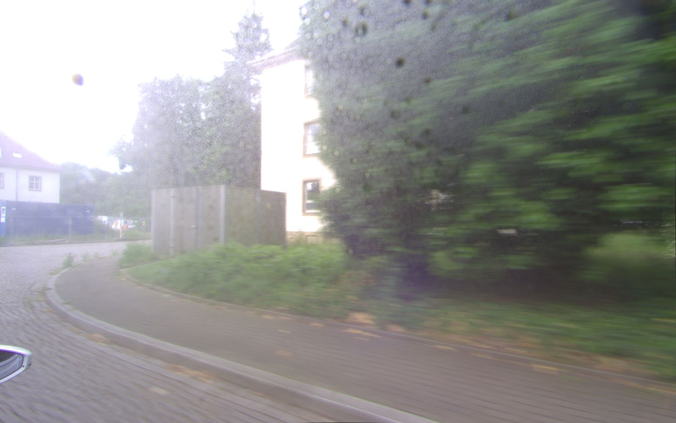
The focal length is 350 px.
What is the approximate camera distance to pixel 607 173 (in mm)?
3491

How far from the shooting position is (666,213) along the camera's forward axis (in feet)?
11.7

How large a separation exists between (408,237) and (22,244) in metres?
27.0

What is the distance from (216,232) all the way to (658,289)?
11.3 metres

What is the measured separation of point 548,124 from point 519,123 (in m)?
0.27

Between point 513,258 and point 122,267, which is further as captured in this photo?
point 122,267

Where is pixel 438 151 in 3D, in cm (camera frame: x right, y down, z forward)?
(128, -82, 444)

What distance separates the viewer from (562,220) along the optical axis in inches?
152

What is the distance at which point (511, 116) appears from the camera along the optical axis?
12.6 feet

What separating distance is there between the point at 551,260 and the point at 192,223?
11286 mm

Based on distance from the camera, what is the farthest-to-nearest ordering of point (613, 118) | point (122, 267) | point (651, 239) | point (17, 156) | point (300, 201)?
point (17, 156), point (300, 201), point (122, 267), point (651, 239), point (613, 118)

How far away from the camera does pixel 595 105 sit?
3175 mm

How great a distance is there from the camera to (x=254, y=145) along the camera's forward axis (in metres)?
25.9

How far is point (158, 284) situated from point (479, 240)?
22.3ft

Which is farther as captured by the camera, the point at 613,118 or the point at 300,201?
the point at 300,201

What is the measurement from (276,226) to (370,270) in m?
7.16

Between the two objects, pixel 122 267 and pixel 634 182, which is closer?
pixel 634 182

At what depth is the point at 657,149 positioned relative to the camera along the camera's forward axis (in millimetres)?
3469

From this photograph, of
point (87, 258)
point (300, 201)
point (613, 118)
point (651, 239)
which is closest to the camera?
point (613, 118)

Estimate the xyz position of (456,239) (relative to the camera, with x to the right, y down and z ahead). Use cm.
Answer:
(149, 26, 434)

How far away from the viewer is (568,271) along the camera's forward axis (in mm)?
4677

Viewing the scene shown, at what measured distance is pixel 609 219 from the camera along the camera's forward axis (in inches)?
156

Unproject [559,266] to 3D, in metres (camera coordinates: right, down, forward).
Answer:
(3.10, 0.65, 4.86)
